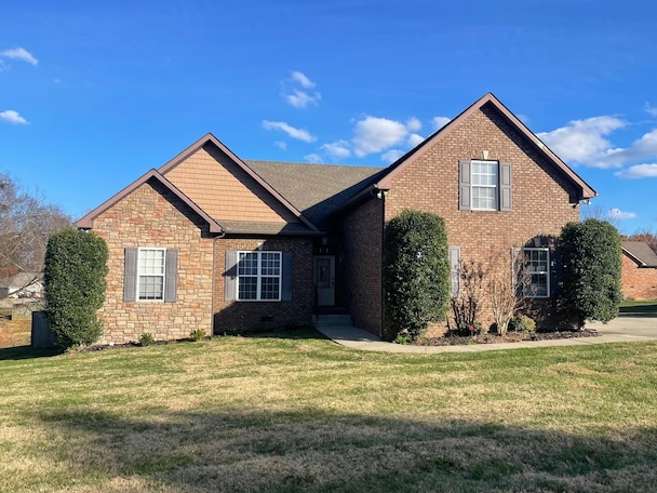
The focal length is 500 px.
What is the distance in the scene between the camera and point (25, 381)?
1003 cm

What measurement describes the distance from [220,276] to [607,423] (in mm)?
12211

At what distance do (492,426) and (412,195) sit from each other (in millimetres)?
8983

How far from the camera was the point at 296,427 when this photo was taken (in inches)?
236

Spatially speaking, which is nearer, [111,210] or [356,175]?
[111,210]

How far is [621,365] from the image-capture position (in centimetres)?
914

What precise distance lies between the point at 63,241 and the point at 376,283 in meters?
8.51

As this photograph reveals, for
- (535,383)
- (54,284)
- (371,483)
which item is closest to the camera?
(371,483)

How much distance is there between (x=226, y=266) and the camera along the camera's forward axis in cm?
1600

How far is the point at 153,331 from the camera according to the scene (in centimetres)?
1449

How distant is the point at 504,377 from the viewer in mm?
8553

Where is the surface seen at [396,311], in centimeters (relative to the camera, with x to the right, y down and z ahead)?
(175, 169, 1288)

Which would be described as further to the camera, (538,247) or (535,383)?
(538,247)

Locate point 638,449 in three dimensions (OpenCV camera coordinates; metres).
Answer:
(3.20, 2.09, 5.11)

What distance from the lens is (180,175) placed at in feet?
54.5

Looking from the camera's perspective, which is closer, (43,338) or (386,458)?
(386,458)

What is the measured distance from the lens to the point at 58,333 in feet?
43.4

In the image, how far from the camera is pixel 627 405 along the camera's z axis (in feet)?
21.9

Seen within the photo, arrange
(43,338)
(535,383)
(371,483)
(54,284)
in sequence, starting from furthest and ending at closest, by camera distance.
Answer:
1. (43,338)
2. (54,284)
3. (535,383)
4. (371,483)

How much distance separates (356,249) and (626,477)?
483 inches

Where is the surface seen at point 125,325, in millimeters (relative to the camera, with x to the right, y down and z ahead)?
(-5812, 2279, 14349)

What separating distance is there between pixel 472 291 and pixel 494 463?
982cm

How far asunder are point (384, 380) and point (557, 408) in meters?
2.89
